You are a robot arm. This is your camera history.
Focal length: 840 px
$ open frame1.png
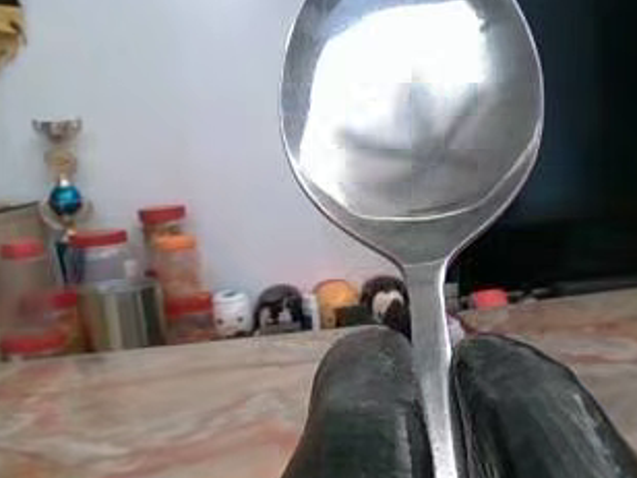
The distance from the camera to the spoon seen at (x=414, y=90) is 12.6 cm.
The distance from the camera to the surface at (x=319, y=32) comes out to 13.1 cm.
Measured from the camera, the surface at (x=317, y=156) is 12.6 cm away.
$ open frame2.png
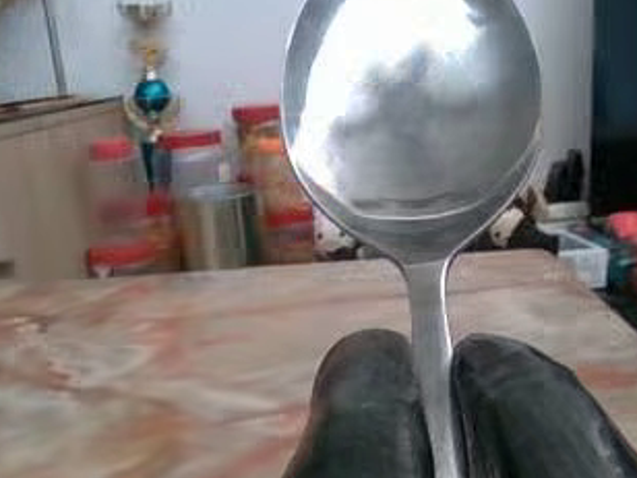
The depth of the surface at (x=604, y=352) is 57.3 cm.
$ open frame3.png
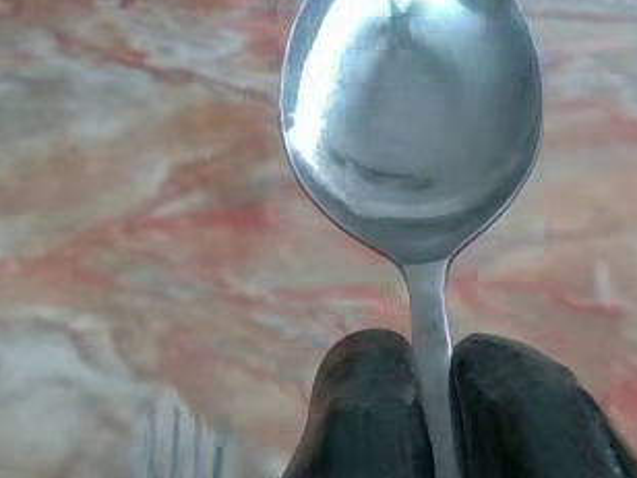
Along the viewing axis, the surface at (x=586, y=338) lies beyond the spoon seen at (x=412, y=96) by 13.6 cm.
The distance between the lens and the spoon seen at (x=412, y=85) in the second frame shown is 12.7 cm.
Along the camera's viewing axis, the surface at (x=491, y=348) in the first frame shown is 9.2 cm out.
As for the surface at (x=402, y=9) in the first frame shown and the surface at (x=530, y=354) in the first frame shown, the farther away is the surface at (x=402, y=9) in the first frame shown.
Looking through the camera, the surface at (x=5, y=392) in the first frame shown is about 89.6 cm away.
